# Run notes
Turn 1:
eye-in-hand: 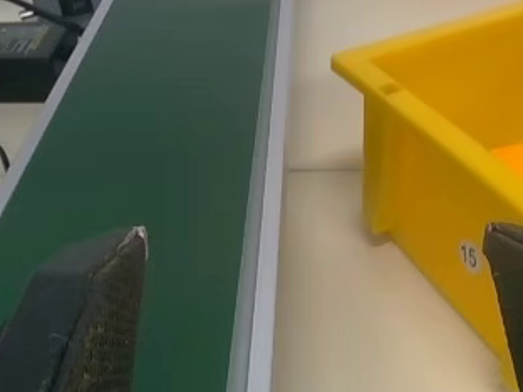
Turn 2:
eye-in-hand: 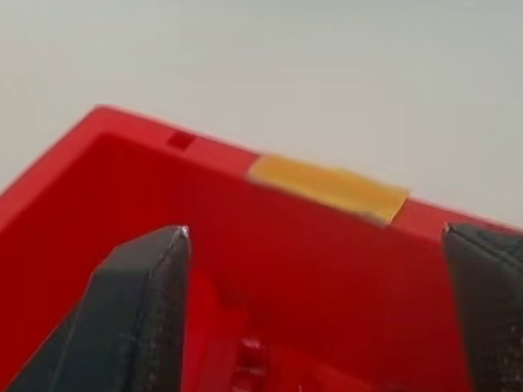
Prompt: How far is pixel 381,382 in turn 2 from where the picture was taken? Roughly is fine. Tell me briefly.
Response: Roughly 20 centimeters.

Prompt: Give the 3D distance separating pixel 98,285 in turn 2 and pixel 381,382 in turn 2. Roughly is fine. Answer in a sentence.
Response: That's roughly 15 centimeters.

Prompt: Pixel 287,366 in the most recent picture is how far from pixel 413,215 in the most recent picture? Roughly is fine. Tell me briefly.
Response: Somewhere around 8 centimeters.

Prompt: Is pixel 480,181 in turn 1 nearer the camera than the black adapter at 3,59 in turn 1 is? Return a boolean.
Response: true

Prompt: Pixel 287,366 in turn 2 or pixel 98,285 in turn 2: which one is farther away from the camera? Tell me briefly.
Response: Pixel 287,366 in turn 2, by depth.

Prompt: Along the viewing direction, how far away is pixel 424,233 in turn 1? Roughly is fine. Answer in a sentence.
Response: I'd estimate 26 centimeters.

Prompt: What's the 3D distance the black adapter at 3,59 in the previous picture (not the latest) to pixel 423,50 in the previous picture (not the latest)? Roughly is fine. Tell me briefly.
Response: About 26 centimeters.

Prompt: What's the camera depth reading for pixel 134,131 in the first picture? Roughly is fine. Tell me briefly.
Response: Roughly 26 centimeters.

